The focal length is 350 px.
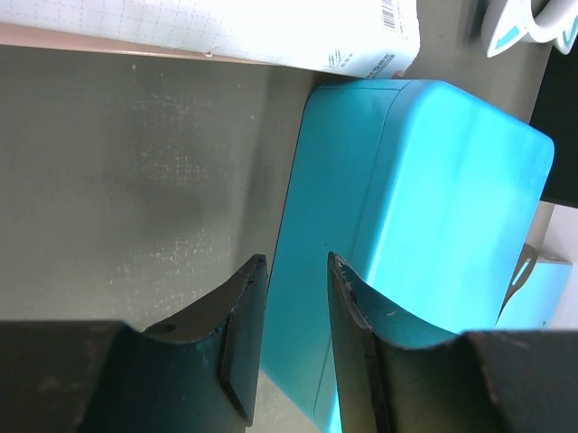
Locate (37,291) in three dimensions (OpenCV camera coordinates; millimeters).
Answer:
(-94, 27, 128)

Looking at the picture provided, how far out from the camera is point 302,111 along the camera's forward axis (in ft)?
0.600

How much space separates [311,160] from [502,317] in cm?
44.6

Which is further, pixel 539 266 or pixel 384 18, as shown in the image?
pixel 539 266

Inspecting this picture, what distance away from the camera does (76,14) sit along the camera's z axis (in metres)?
0.094

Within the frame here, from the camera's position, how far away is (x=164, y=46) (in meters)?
0.111

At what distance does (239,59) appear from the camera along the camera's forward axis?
131 mm

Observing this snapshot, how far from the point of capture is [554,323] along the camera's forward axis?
63.0 centimetres

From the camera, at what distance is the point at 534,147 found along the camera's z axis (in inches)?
8.74

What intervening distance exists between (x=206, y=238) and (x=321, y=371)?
84 mm

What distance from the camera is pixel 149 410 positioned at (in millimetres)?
41

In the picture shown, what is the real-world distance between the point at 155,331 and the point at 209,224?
0.317 feet

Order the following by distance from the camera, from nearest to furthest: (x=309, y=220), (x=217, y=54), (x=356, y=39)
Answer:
(x=217, y=54)
(x=356, y=39)
(x=309, y=220)

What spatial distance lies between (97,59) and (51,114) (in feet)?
0.079

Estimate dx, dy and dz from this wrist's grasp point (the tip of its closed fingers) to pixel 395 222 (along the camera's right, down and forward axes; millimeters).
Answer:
(43, -17, 3)

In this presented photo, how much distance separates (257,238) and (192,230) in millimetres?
38

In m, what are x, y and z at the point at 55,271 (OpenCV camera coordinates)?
(-0.089, 0.020, 0.130)

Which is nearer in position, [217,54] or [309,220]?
[217,54]

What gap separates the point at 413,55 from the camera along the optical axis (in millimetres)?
169

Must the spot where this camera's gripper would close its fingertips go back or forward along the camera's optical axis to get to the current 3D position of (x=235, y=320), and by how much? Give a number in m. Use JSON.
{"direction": "back", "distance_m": 0.068}

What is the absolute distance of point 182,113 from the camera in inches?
5.66

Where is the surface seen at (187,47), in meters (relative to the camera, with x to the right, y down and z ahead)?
(-0.035, -0.055, 0.114)

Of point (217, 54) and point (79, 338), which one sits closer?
point (79, 338)

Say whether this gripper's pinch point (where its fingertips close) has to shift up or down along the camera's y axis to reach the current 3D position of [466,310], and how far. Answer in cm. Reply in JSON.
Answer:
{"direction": "down", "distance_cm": 4.3}

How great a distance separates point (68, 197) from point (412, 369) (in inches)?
5.07

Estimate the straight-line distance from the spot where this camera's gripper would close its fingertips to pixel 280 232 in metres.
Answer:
0.048

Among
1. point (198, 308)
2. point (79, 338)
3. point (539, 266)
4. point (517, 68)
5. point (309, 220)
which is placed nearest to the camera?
point (79, 338)
